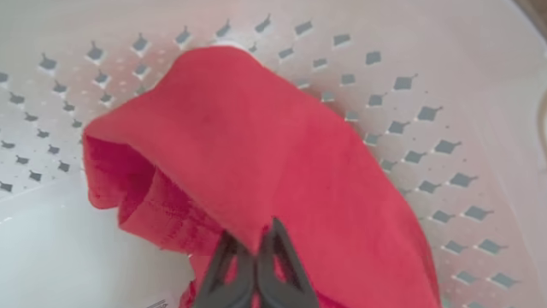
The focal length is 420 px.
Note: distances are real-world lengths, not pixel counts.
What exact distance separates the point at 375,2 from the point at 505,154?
0.201ft

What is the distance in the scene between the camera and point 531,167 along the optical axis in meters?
0.122

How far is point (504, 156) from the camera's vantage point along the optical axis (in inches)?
5.06

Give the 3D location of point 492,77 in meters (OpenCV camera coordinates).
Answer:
(0.063, -0.022, 0.122)

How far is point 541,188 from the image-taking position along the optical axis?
0.402 feet

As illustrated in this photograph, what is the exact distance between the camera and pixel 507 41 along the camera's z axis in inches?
4.44

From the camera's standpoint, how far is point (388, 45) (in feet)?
0.465

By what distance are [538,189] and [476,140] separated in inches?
0.92

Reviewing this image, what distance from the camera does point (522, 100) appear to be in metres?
0.118

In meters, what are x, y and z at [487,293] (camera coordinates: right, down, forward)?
(0.078, 0.051, 0.145)

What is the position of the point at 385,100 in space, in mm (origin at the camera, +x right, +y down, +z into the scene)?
(41, -19, 155)

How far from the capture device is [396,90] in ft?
0.491

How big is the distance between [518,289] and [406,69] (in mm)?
83

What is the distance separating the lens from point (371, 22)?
0.455ft

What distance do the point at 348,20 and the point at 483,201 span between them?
75 mm

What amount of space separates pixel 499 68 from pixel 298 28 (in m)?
0.065

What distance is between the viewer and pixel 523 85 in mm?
115

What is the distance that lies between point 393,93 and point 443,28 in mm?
30
